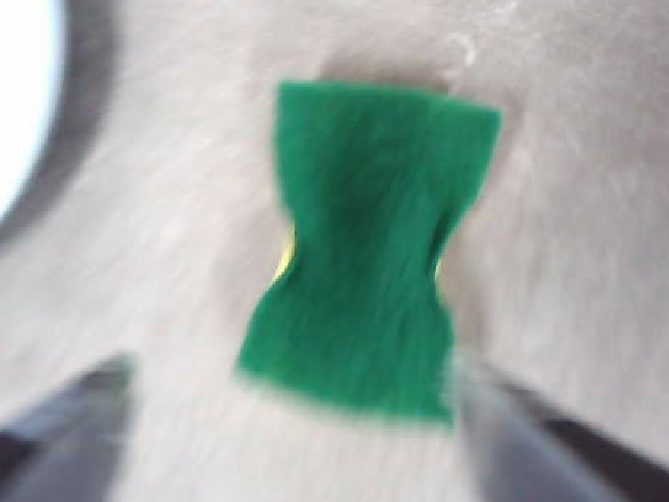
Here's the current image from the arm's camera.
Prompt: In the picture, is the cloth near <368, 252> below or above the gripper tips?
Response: above

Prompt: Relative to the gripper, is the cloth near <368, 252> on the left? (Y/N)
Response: N

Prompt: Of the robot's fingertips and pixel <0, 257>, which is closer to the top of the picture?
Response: pixel <0, 257>

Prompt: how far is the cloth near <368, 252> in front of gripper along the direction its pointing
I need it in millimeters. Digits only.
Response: 59

